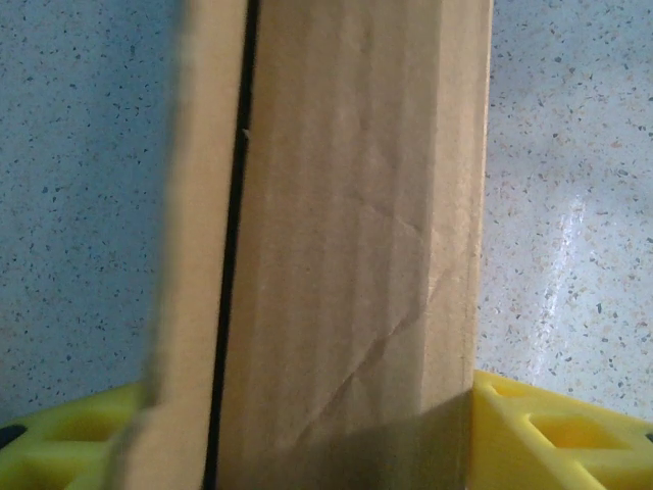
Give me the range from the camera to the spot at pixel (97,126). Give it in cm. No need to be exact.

Around 26 cm.

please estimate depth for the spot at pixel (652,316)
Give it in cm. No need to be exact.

It's 22 cm away.

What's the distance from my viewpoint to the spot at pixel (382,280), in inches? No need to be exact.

Maybe 3 in.

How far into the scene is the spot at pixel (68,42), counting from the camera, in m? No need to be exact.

Roughly 0.26 m.

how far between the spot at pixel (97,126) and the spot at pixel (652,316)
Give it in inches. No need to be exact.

It's about 14 in.

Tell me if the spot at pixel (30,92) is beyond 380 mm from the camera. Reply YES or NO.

NO

